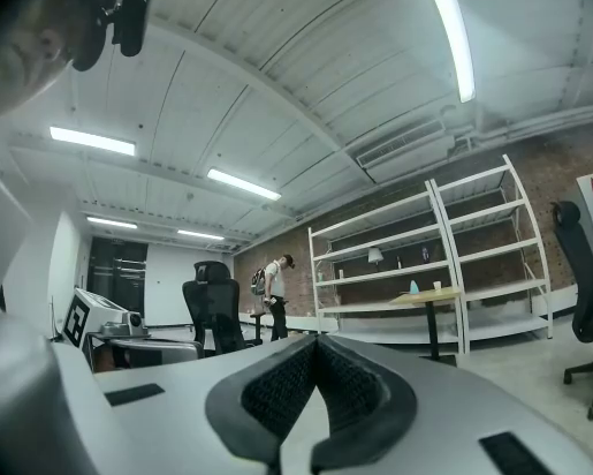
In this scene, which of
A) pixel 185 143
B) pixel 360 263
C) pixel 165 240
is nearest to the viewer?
pixel 185 143

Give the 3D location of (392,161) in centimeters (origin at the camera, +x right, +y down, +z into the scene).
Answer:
(137.4, -113.6, 223.4)

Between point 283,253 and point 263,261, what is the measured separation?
3.020 ft

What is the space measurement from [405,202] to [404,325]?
5.984 ft

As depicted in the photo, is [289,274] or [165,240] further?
[165,240]

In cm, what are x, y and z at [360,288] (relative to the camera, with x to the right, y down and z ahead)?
(110.5, 88.7, 279.5)

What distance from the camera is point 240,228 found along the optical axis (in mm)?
5051

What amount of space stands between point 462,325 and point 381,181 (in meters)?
2.43

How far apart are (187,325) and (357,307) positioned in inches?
201.89

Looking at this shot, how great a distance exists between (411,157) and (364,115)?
0.92m

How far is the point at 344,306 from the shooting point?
2.69 metres

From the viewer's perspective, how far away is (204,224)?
14.669 ft

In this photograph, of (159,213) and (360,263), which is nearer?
(360,263)

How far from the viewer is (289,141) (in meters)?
2.29

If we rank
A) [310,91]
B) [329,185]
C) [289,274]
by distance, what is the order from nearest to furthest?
[310,91]
[329,185]
[289,274]

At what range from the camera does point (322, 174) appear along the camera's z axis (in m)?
3.04

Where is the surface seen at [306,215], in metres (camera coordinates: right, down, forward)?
(0.234, -0.522, 4.022)

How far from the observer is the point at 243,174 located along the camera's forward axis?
2.88 meters

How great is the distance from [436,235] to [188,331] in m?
5.99

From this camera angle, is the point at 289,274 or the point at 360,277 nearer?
the point at 360,277

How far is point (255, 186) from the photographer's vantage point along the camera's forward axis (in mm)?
2509

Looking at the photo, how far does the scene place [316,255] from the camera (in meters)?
3.62

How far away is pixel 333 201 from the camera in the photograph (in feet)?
11.40
